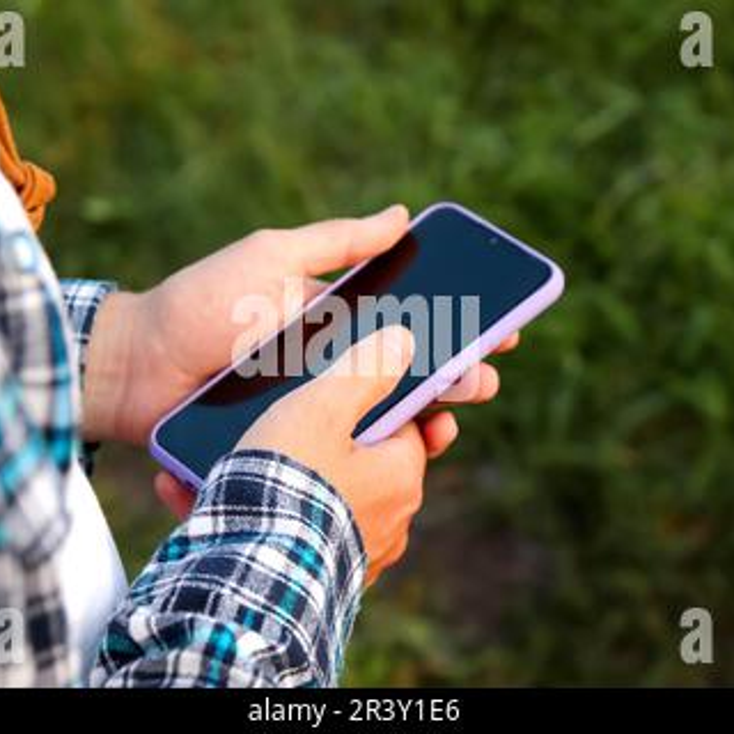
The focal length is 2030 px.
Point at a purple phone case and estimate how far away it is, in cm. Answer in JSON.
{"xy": [434, 381], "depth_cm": 65.7}
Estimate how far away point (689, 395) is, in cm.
86.7
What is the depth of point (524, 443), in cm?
89.1
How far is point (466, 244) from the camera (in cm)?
71.8
